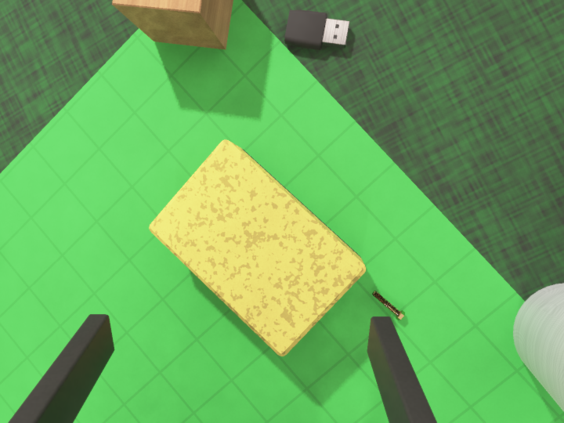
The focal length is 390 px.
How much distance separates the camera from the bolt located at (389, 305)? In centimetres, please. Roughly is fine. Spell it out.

twenty centimetres

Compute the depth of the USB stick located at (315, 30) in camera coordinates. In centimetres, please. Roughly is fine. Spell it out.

twenty centimetres

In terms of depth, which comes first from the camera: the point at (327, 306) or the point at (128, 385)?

the point at (327, 306)

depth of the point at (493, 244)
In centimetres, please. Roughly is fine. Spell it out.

nineteen centimetres

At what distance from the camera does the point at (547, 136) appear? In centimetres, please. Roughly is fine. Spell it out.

nineteen centimetres

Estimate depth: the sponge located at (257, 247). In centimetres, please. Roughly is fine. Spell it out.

eighteen centimetres

